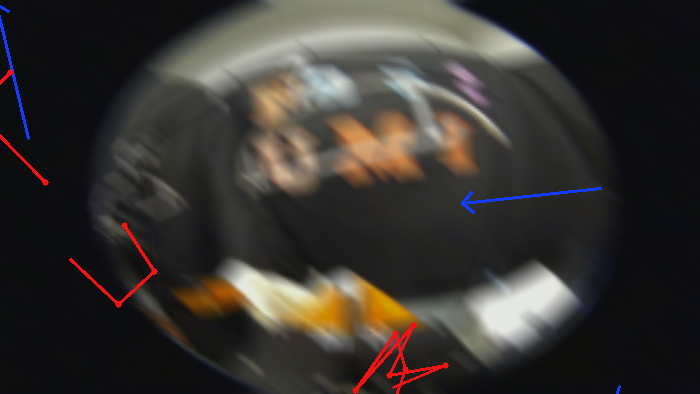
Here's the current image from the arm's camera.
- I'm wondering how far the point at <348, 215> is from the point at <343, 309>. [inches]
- 32.4 inches
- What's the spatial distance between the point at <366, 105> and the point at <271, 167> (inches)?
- 24.5 inches
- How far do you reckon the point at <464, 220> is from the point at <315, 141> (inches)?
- 38.5 inches
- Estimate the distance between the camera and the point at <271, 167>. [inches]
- 34.2 inches
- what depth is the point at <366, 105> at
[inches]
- 29.5 inches
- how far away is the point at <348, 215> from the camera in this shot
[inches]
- 36.1 inches
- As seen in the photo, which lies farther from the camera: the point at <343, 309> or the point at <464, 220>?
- the point at <464, 220>
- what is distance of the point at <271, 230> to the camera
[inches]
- 39.5 inches
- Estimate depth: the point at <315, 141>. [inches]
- 32.1 inches
